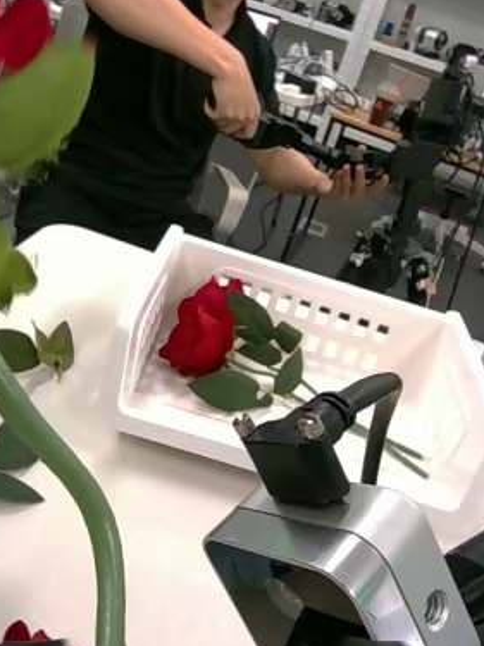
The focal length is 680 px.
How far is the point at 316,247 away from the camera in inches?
131.05

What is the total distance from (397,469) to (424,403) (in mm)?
114

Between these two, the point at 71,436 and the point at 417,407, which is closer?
the point at 71,436

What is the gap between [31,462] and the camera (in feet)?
1.871

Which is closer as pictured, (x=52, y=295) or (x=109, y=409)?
(x=109, y=409)

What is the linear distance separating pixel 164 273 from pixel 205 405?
0.489 feet

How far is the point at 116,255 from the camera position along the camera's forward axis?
37.82 inches

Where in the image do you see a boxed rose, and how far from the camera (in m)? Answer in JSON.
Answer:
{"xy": [198, 328], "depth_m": 0.700}

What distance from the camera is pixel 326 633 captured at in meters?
0.127

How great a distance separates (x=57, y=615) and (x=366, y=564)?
1.354 ft

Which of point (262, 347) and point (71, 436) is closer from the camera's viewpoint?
point (71, 436)

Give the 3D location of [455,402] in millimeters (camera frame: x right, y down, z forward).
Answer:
(219, 82, 707)

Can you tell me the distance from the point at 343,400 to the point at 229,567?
1.59 inches

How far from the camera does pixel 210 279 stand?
79.4 cm

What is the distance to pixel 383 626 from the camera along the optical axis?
110mm

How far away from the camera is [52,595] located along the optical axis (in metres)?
0.473

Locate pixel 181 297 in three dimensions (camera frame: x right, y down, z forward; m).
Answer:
(-0.071, -0.030, 0.788)

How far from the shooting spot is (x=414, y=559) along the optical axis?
0.377 ft
